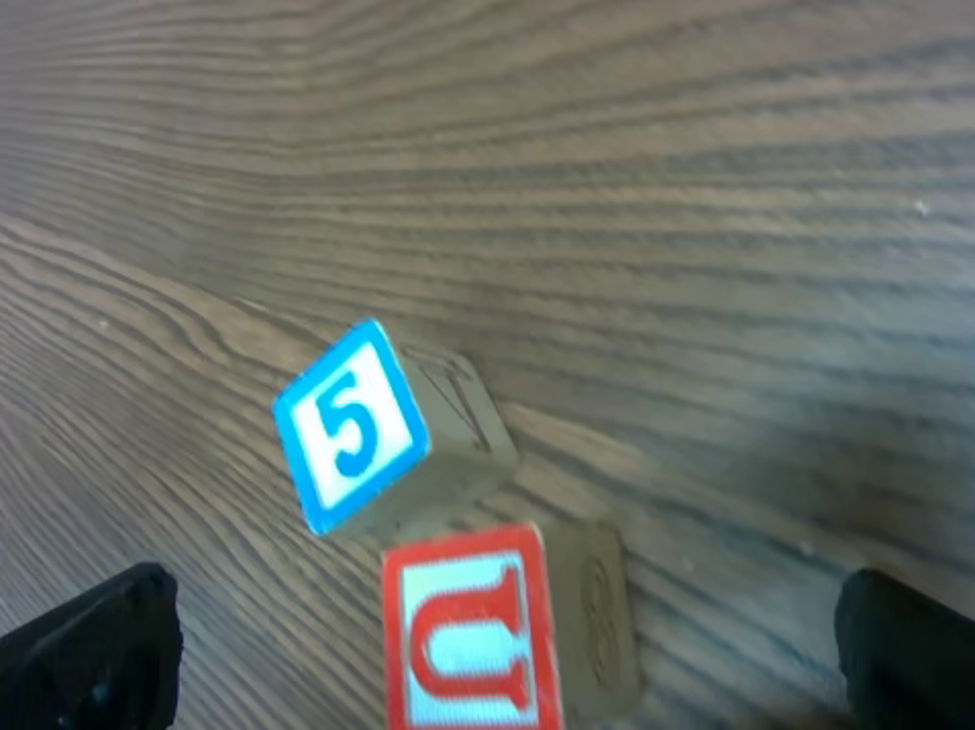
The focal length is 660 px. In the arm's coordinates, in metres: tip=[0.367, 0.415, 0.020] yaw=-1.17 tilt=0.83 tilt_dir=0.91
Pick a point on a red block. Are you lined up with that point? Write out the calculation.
Red block: at (512, 680)
Going straight down, the gripper lands at: (523, 601)
Offset right in the picture ≈ -0.001 m
Offset up in the picture ≈ -0.009 m
Picture right, in the arm's axes = (cos(yaw), sin(yaw)) = (cos(-1.17), sin(-1.17)) = (0.390, -0.921)
Picture up, in the arm's axes = (-sin(yaw), cos(yaw)) = (0.921, 0.390)
Move = offset right · picture right + offset up · picture up = -0.001 · (0.390, -0.921) + (-0.009) · (0.921, 0.390) = (-0.009, -0.003) m
Target = tip + move = (0.367, 0.415) + (-0.009, -0.003) = (0.358, 0.412) m
Length of the move = √((-0.009)² + (-0.003)²) = 0.009 m
Lined up (within 0.02 m)? 0.009 < 0.02, so yes
